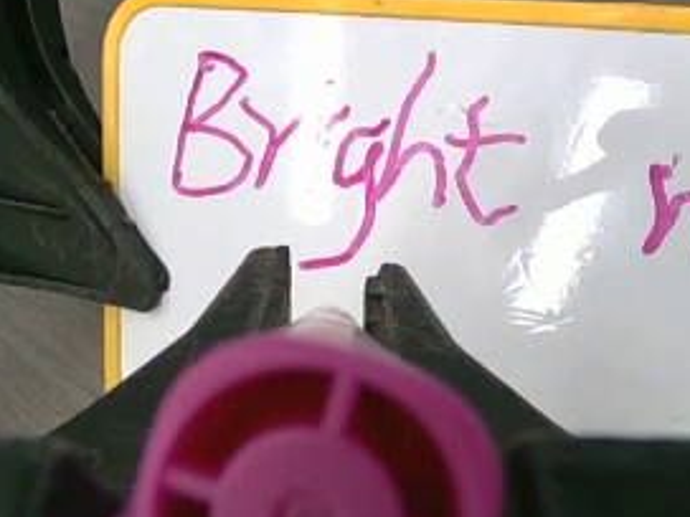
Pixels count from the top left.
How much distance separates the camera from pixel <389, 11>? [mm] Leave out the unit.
238

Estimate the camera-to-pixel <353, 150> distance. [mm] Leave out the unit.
250

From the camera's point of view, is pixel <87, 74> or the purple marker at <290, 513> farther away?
pixel <87, 74>

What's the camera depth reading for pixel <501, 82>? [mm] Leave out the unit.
229

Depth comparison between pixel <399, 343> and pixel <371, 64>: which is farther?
pixel <371, 64>

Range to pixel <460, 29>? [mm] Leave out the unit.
231

